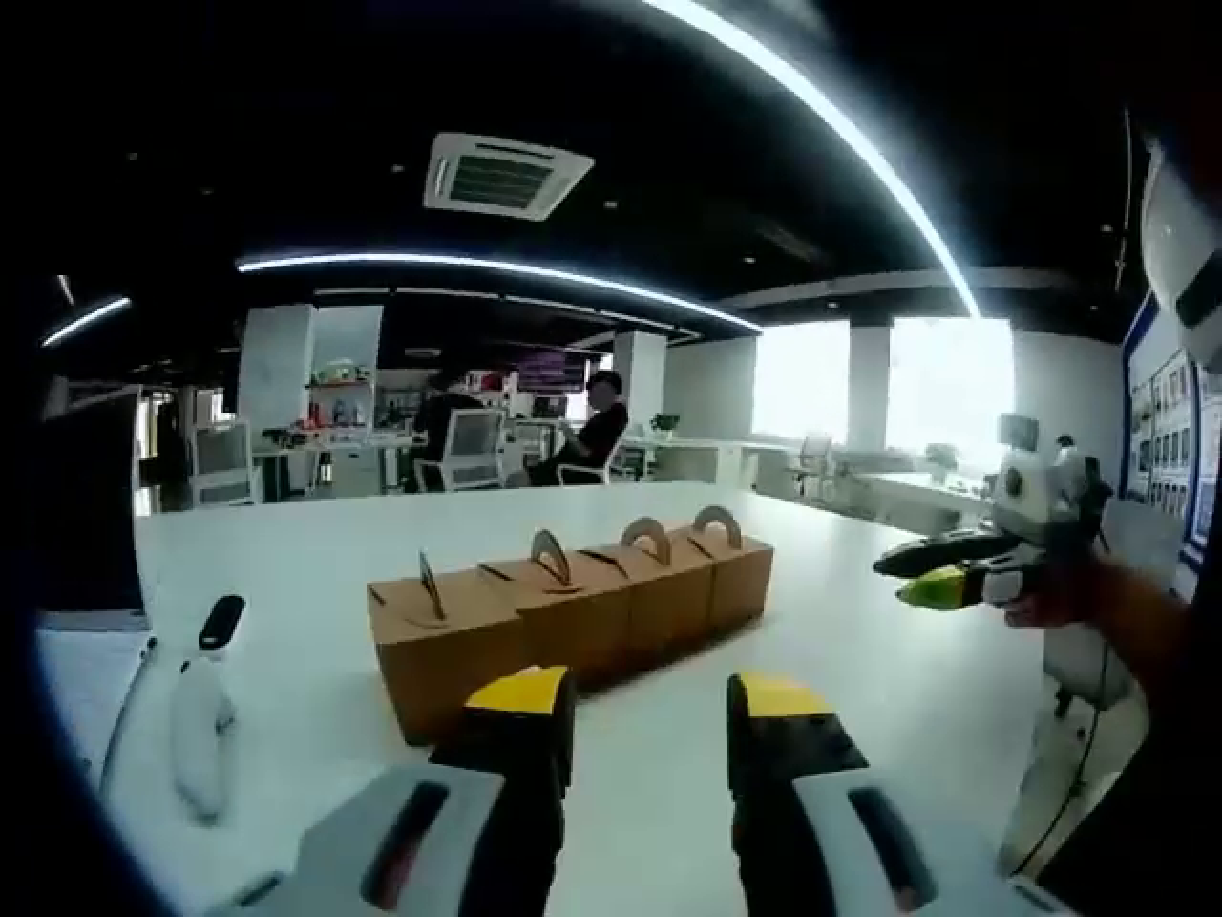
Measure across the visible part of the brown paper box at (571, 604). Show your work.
True span ≈ 13.0 cm
Opposite edges: (535, 542), (613, 676)
Span in pixels = √((613 − 535)² + (676 − 542)²) = 155 px
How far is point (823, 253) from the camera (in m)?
2.937
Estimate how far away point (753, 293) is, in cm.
427.5
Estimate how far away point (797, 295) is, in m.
3.835
